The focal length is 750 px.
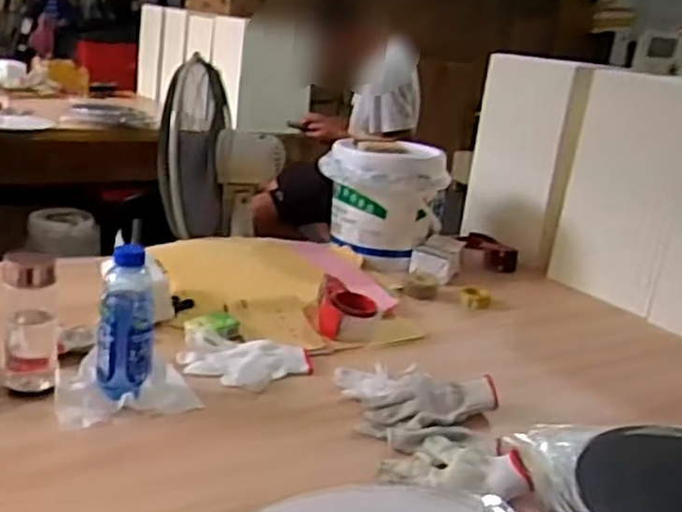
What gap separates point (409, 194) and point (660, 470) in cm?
78.8

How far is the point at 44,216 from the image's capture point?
2760mm

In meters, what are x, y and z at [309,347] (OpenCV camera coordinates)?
(-0.050, 0.147, 1.203)

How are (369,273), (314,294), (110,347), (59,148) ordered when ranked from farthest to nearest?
1. (59,148)
2. (369,273)
3. (314,294)
4. (110,347)

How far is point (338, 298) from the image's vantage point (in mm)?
1255

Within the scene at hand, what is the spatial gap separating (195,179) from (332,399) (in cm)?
80.8

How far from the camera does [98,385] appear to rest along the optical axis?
0.964 meters

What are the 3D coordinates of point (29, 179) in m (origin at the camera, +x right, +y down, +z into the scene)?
(-1.050, -0.259, 2.493)

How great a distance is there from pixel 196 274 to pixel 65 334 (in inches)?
12.35

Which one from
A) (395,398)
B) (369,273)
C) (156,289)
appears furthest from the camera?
(369,273)

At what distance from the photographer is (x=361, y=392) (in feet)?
3.509

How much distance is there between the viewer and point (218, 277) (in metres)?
1.372

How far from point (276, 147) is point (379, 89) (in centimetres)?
115.2

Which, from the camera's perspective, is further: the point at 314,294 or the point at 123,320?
the point at 314,294

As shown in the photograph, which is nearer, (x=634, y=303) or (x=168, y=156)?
(x=168, y=156)

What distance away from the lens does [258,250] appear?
5.000 ft

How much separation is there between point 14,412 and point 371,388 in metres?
0.477

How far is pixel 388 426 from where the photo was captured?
3.248ft

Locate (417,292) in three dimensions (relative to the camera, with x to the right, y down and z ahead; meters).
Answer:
(0.153, 0.073, 1.523)

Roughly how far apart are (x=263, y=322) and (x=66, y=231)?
5.582 feet

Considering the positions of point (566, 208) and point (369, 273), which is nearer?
point (369, 273)

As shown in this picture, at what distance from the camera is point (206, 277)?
137.6cm

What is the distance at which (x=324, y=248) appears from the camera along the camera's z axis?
172.7 cm
